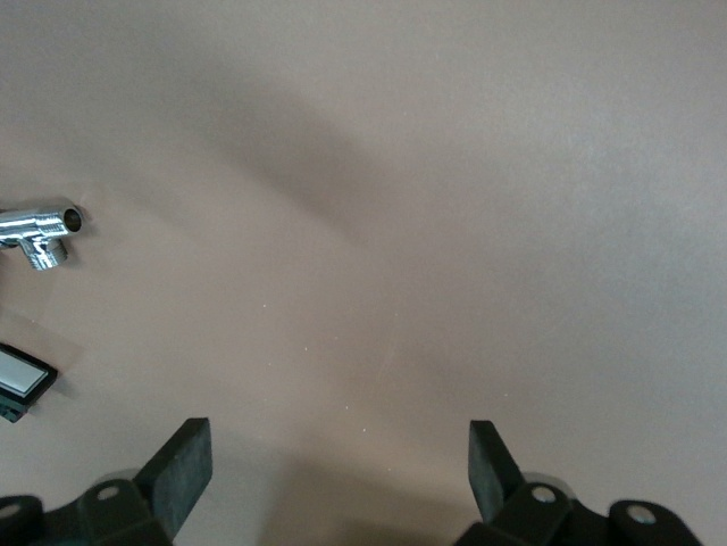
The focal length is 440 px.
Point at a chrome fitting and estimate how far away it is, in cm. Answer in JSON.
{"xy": [42, 225], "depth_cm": 26.0}
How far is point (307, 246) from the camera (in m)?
0.27
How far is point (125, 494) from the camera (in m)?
0.10
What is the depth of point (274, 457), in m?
0.36
